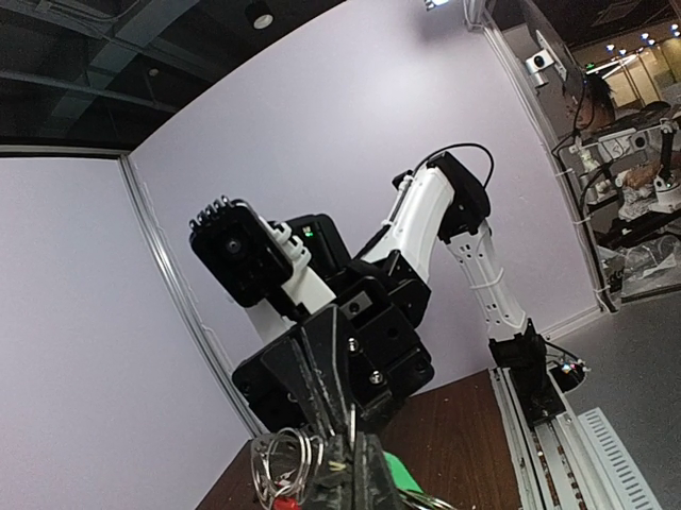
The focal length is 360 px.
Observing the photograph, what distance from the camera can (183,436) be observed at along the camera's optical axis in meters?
0.757

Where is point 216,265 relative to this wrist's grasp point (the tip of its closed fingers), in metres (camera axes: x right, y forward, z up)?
(-0.065, 0.070, 0.052)

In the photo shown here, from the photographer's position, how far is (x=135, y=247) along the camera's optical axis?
0.880m

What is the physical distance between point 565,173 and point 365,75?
1.621ft

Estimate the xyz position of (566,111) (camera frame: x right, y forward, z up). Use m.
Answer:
(0.470, 0.633, 0.336)

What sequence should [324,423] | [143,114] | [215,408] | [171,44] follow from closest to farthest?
[324,423]
[215,408]
[171,44]
[143,114]

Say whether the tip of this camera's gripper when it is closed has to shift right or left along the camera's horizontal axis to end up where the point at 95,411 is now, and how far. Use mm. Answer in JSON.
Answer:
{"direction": "left", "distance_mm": 533}

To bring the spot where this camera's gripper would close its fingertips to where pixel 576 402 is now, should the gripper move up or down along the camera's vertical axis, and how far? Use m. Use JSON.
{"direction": "down", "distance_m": 0.176}

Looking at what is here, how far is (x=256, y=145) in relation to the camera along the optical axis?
0.826 metres

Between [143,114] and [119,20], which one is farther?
[143,114]

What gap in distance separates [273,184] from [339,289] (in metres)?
0.624

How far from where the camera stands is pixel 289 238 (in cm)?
19.5

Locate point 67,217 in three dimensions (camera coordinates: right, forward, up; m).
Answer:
(-0.691, 0.681, 0.117)

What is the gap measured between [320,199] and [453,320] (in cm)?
41.2

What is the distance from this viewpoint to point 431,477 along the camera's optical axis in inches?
19.81

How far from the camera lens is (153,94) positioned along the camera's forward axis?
264.3 cm

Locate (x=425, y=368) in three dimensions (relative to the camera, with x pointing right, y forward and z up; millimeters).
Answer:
(41, 190, -57)

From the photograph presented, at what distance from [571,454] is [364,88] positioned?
2.641 feet

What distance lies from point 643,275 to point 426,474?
68.8cm

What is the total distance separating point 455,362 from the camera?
79.5 cm

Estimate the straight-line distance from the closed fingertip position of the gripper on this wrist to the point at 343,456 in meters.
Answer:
0.017

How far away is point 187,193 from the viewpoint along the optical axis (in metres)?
0.897

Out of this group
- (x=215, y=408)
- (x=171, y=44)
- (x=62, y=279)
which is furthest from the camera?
(x=171, y=44)

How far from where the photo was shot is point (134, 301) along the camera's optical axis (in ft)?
2.643

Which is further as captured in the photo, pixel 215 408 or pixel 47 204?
pixel 215 408

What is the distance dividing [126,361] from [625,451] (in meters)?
0.965

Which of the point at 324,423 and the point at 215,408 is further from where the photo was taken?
the point at 215,408
